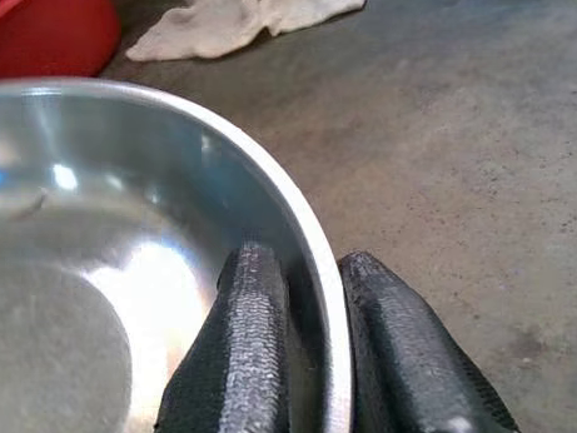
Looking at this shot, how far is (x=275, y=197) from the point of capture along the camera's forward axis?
103mm

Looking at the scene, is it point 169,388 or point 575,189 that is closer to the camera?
point 169,388

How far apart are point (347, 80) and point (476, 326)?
15.1 centimetres

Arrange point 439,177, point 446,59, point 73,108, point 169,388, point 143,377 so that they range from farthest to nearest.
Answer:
point 446,59
point 439,177
point 73,108
point 143,377
point 169,388

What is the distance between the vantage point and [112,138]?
0.476 ft

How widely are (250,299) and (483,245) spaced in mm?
102

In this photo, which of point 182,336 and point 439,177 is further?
point 439,177

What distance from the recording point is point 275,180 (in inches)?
4.10

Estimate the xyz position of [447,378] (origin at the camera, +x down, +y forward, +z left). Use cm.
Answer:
(2.0, 6.3, -2.0)

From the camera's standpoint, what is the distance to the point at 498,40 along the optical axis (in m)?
0.222

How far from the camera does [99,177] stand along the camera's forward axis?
0.154m

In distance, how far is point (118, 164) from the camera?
14.9 centimetres

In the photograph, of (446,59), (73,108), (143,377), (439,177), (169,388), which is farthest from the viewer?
(446,59)

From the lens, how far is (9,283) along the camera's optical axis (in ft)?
0.496

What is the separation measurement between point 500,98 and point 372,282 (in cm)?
14.3

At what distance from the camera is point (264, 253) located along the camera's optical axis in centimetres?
9.4

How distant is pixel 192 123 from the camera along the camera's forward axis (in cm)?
12.4

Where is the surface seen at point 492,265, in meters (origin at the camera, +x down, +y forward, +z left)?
(0.014, 0.149, -0.059)

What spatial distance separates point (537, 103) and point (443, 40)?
0.070 meters

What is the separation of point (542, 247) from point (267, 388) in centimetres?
11.4

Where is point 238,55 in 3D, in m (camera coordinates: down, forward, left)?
(-0.106, 0.335, 0.033)

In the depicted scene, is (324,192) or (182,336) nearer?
(182,336)

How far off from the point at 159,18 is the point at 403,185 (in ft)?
1.222
